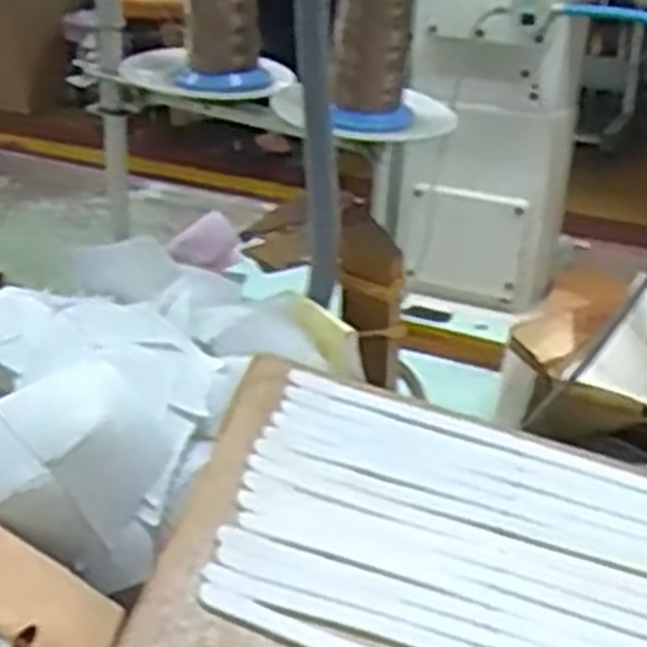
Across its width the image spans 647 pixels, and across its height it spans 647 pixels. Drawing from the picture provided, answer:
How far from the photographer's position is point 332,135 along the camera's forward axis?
2.107ft

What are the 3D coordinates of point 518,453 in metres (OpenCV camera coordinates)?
(0.128, 0.085, 0.656)

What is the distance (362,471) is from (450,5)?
1.610 feet

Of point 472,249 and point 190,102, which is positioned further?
point 472,249

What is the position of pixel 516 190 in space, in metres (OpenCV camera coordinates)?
(0.179, -0.124, 0.931)

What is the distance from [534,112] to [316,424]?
0.41m

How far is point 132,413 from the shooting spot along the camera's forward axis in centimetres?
59.9

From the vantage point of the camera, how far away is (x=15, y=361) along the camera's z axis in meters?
0.66

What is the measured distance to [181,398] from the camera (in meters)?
0.63

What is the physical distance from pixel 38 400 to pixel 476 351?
531mm

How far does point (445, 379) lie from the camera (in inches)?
35.78

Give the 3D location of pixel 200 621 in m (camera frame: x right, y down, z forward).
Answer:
(-0.063, 0.153, 0.522)

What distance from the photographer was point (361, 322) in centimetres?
74.8

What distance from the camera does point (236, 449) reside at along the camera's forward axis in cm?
60.5

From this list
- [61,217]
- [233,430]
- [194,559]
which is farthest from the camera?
[61,217]

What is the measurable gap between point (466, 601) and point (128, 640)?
0.18 metres

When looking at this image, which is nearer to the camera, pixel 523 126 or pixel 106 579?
pixel 106 579

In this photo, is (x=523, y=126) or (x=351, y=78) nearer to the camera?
(x=351, y=78)

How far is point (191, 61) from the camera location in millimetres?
742

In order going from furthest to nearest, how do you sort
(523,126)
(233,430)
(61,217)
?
(61,217), (523,126), (233,430)

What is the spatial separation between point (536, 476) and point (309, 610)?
18.3 cm

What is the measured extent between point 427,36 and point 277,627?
0.60 m

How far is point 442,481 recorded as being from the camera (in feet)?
2.05
